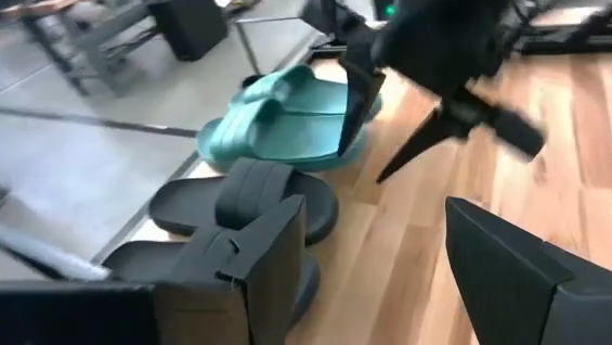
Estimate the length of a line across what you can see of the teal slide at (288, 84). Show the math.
Real size ≈ 7.3 cm
Edges: (288, 68), (288, 112)
Size in pixels = 112 - 68 = 44 px
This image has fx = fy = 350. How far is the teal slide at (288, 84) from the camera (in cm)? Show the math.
Depth = focal length * real size / size in pixels = 350 * 7.3 / 44 = 58.1 cm
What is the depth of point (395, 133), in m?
0.56
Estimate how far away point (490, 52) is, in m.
0.22
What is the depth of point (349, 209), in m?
0.47
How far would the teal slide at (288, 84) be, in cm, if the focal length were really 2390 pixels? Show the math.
Depth = focal length * real size / size in pixels = 2390 * 7.3 / 44 = 396.5 cm
